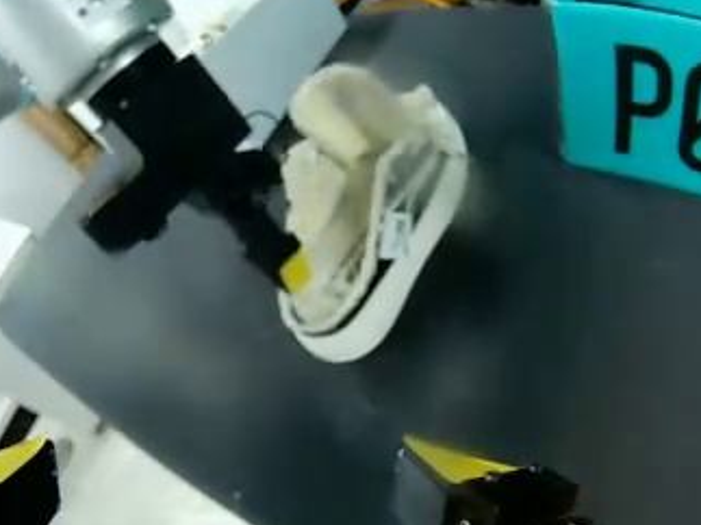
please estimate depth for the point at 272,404 34.3 cm.
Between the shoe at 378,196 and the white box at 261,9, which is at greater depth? The white box.
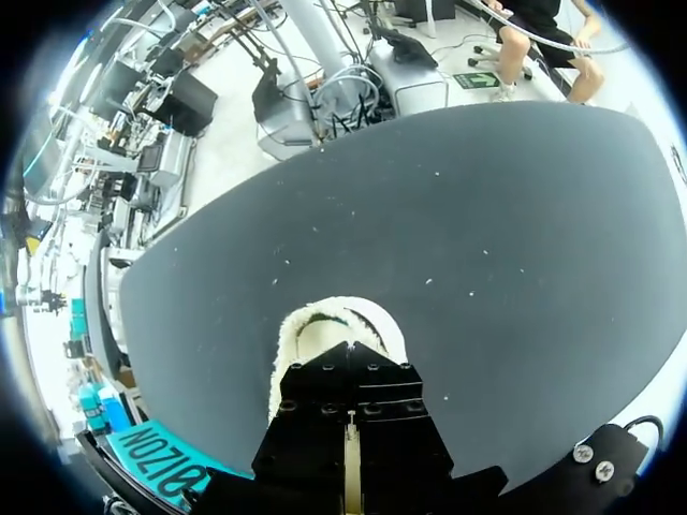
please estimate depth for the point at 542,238 12.3 cm.
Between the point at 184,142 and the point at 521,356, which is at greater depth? The point at 184,142.
